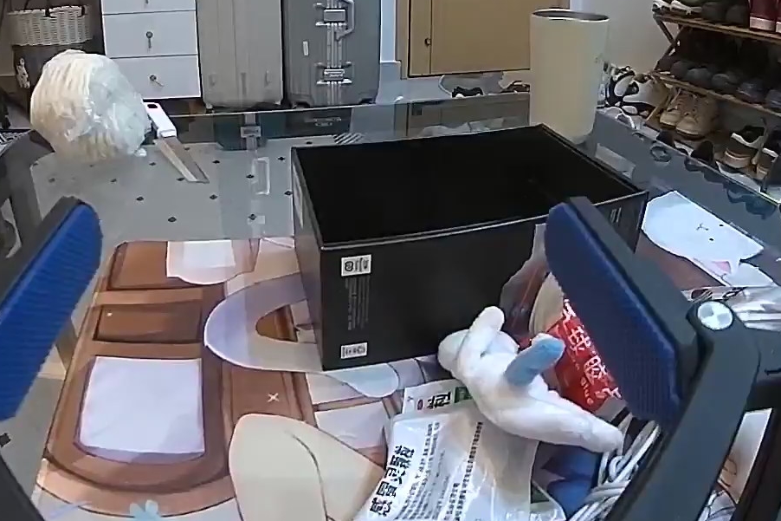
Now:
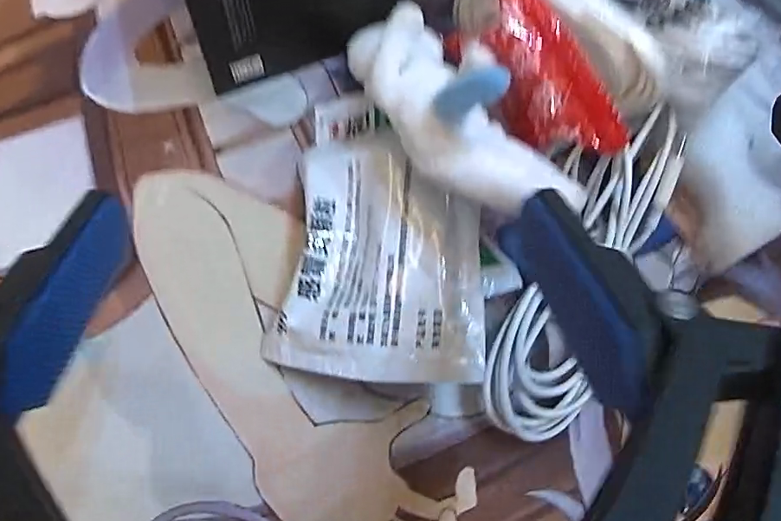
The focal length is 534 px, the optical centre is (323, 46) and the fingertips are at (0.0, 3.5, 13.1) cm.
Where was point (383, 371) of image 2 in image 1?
out of view
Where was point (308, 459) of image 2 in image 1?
out of view
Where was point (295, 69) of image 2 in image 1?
[393, 361]
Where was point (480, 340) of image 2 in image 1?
out of view
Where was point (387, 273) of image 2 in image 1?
[451, 497]
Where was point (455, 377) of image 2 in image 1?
out of view
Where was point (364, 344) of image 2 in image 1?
out of view
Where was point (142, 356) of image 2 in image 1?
out of view
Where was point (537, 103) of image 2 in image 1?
[588, 372]
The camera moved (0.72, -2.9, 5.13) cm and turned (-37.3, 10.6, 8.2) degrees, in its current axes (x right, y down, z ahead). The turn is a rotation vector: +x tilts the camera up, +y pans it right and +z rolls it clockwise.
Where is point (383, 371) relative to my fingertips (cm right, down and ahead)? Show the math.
Match in image 1: out of view, so can't triangulate
Estimated depth ~ 13.1 cm
Right of the camera ~ 1.7 cm
Down from the camera ~ 9.2 cm
Offset = (right, down, depth) - fingertips = (1.7, 9.2, 13.1) - (0.0, 3.5, 13.1) = (1.7, 5.7, 0.0) cm
Between the fingers? no
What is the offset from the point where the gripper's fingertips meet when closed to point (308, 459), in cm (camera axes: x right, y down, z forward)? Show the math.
Match in image 1: out of view, so can't triangulate
Estimated depth ~ 12.3 cm
Right of the camera ~ -0.4 cm
Down from the camera ~ 12.2 cm
Offset = (right, down, depth) - fingertips = (-0.4, 12.2, 12.3) - (0.0, 3.5, 13.1) = (-0.4, 8.7, -0.8) cm
Between the fingers? no
